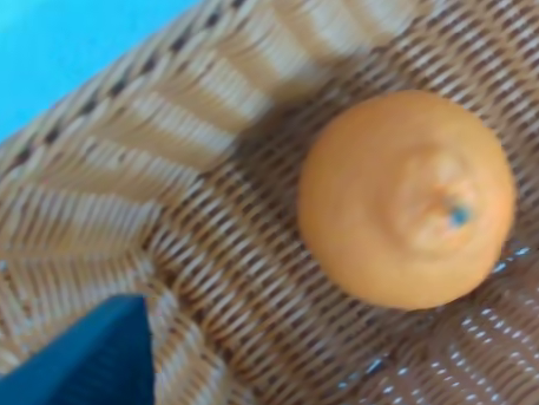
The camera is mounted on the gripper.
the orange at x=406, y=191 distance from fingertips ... 4.6 in
